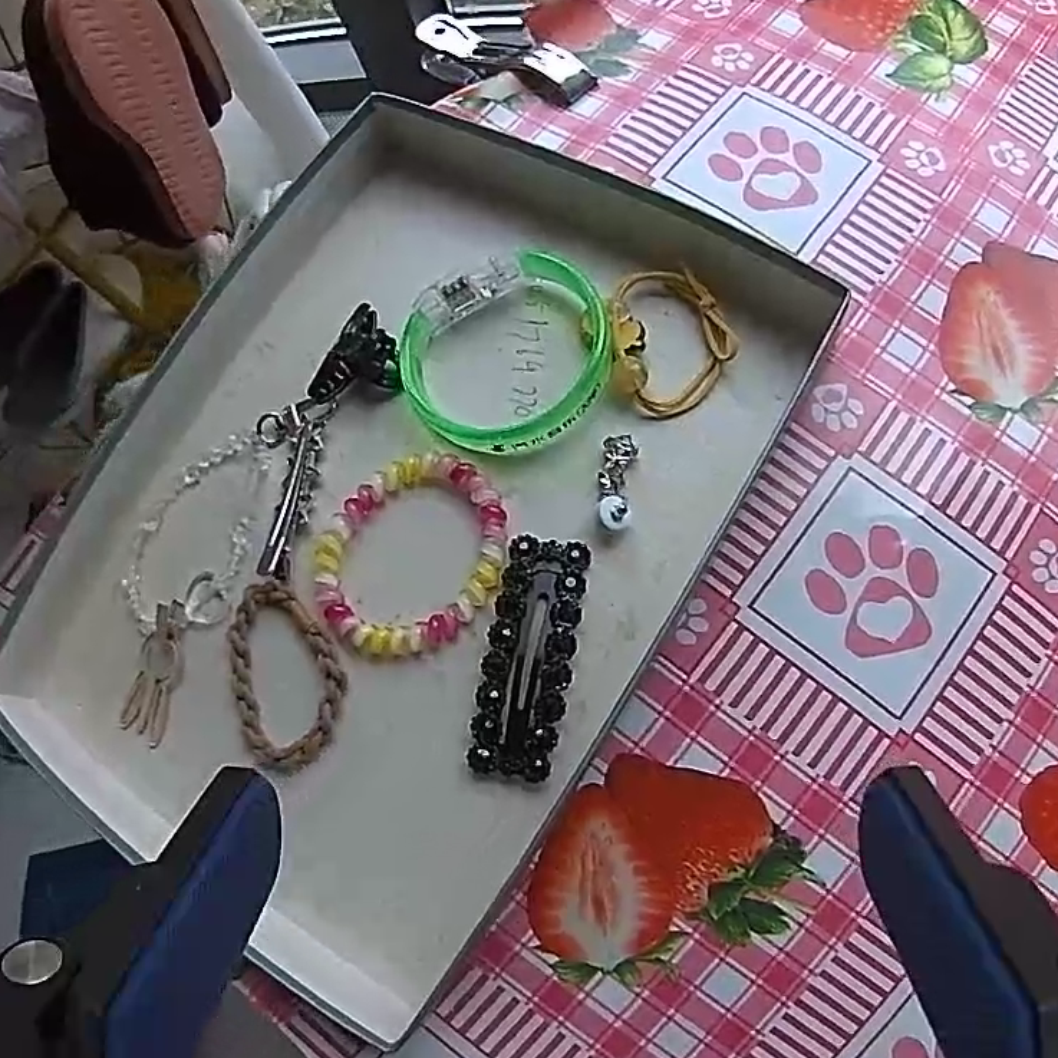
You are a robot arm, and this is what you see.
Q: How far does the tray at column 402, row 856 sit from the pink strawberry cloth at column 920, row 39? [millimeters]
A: Looks like 413 millimeters.
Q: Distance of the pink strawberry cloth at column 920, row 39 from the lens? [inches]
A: Roughly 13.4 inches from the viewpoint.
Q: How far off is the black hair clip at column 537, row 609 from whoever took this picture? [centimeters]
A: Somewhere near 29.4 centimeters.
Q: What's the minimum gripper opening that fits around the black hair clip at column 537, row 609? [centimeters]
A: About 2.8 centimeters, judging by the image.
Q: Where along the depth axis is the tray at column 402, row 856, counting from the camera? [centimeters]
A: It's roughly 28.3 centimeters from the lens.
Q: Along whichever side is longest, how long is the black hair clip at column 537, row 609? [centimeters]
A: I make the black hair clip at column 537, row 609 about 7.9 centimeters.
